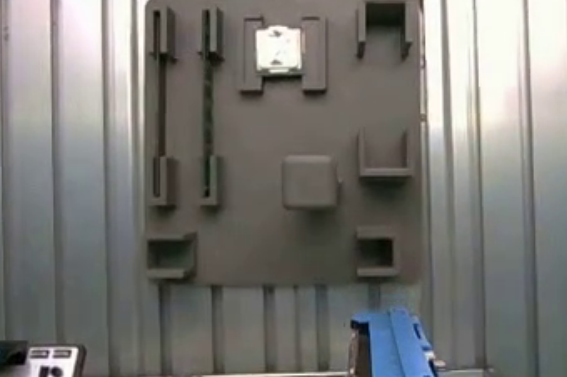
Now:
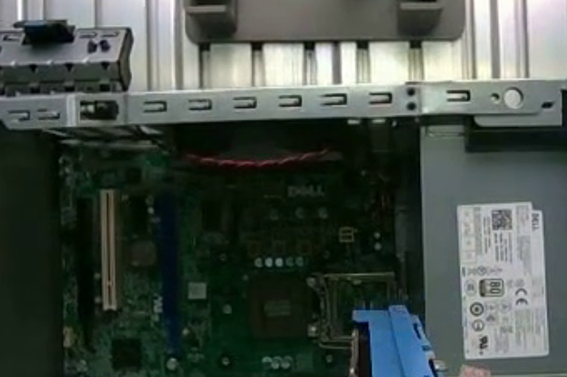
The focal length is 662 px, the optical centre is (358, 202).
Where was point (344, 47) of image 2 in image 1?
[303, 290]
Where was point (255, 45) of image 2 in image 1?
[215, 289]
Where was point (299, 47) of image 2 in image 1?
[258, 291]
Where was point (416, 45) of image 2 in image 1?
[374, 288]
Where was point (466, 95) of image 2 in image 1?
out of view
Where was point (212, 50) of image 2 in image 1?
[172, 292]
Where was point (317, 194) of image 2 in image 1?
out of view
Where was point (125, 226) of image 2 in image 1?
out of view
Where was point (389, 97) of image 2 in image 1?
out of view
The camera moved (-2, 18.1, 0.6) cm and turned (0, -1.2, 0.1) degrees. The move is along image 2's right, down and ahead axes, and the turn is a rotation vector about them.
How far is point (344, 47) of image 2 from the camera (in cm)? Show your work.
Match in image 1: (303, 290)
Lens distortion: small
Without the rotation = (303, 290) rotated by (0, 1.2, -0.1) degrees = (317, 290)
Parallax in y = 290 - 47 = 243 px
Pixels from centre = 290 - 202 = 88 px
Depth = (focal length · move down - pixels from centre · move ahead) / parallax = (662 · 18.1 - 88 · 0.6) / 243 = (11982.2 - 52.8) / 243 = 11929.4 / 243 = 49.1 cm
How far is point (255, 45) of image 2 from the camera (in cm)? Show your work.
Match in image 1: (215, 289)
Lens distortion: small
Without the rotation = (215, 289) rotated by (0, 1.2, -0.1) degrees = (230, 289)
Parallax in y = 289 - 45 = 244 px
Pixels from centre = 289 - 202 = 87 px
Depth = (focal length · move down - pixels from centre · move ahead) / parallax = (662 · 18.1 - 87 · 0.6) / 244 = (11982.2 - 52.2) / 244 = 11930 / 244 = 48.9 cm
